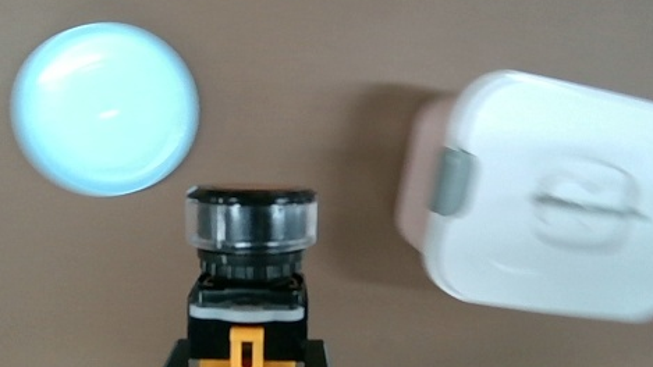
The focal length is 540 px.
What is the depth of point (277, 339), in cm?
13.5
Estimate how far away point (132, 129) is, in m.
0.605
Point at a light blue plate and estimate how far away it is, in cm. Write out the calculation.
Location: (103, 95)
Edges: (11, 109), (198, 109)
Apparent size = 198 - 11 = 187 px
True size ~ 19.6 cm
Depth = focal length * true size / apparent size = 540 * 19.6 / 187 = 56.6 cm
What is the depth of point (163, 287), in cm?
64.6
